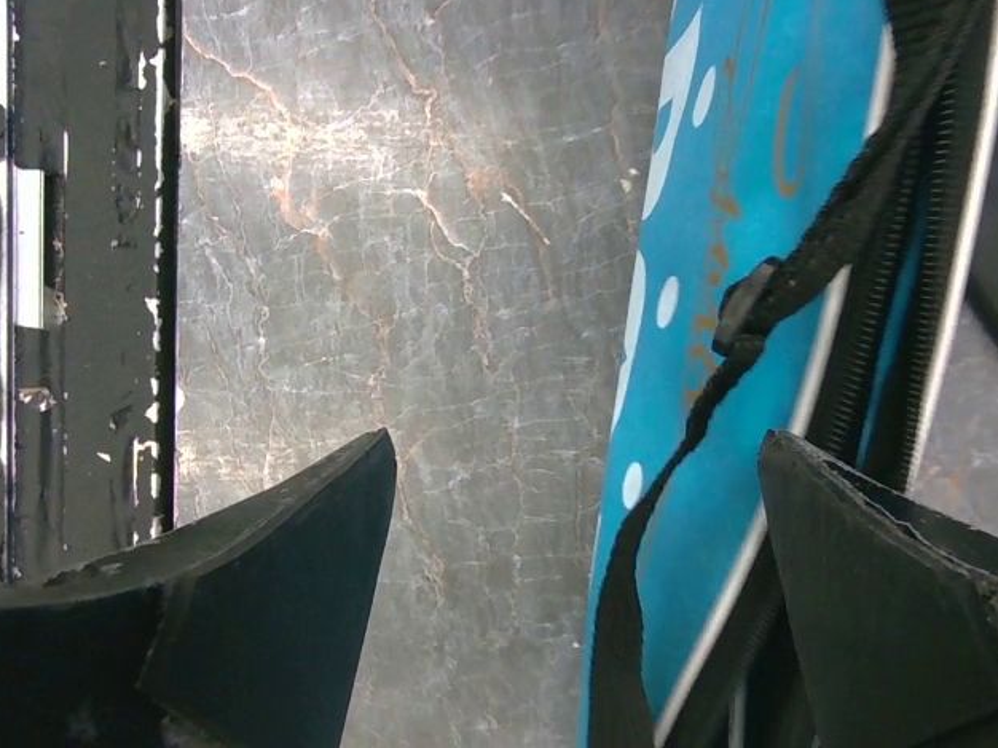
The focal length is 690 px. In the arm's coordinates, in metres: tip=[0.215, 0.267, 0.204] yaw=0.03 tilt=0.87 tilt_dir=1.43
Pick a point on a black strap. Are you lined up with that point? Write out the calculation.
Black strap: at (778, 284)
Spot straight below the gripper: (507, 388)
Gap right in the picture ≈ 0.030 m
Gap up in the picture ≈ 0.032 m
Picture right, in the arm's axes = (cos(yaw), sin(yaw)) = (cos(0.03), sin(0.03)) = (1.000, 0.030)
Picture up, in the arm's axes = (-sin(yaw), cos(yaw)) = (-0.030, 1.000)
Move = gap right × picture right + gap up × picture up = 0.030 × (1.000, 0.030) + 0.032 × (-0.030, 1.000) = (0.029, 0.033) m
Goal = tip + move = (0.215, 0.267) + (0.029, 0.033) = (0.244, 0.300) m
Length of the move = √(0.029² + 0.033²) = 0.044 m
Lined up (within 0.02 m)? 0.044 ≥ 0.02, so no
